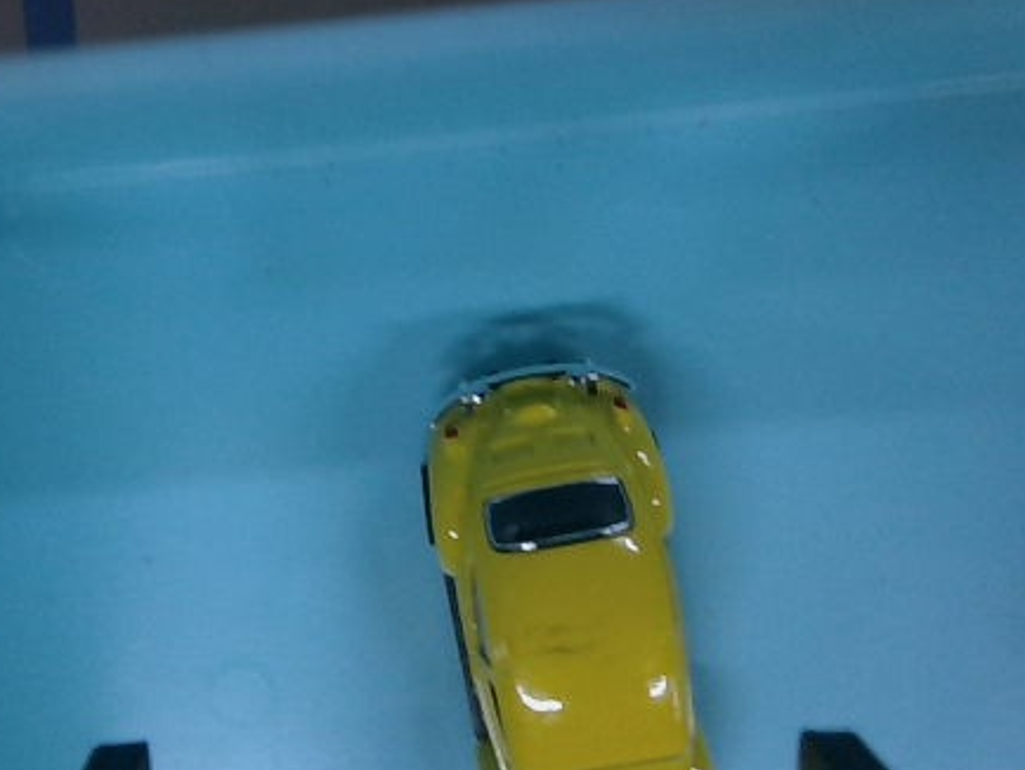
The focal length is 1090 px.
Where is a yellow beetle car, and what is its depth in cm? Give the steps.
Position in the image: (568, 627)
Opposite edges: (458, 648), (678, 604)
Span in the image = sqrt((678 - 458)**2 + (648 - 604)**2) = 224 px
Physical span ~ 4.2 cm
Depth = focal length * physical span / span in the image = 1090 * 4.2 / 224 = 20.4 cm
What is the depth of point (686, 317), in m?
0.222
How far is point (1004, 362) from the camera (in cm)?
22.2
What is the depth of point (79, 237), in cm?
22.2
